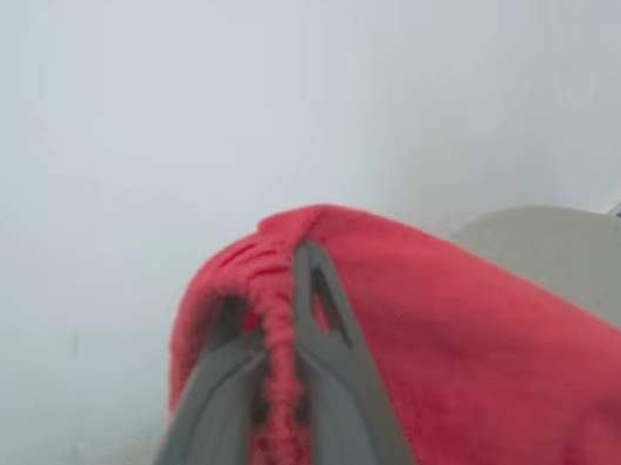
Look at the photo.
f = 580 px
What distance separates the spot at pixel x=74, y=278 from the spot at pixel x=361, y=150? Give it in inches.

Around 12.6 in.

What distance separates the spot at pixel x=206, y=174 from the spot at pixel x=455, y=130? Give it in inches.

Around 14.1 in.

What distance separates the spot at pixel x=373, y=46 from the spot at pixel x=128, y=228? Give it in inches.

Around 12.3 in.

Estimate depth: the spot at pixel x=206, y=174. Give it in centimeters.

Maybe 48.0 cm.

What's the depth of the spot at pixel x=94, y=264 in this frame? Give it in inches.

Roughly 16.9 in.

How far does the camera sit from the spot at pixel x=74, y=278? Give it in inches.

It's about 16.6 in away.

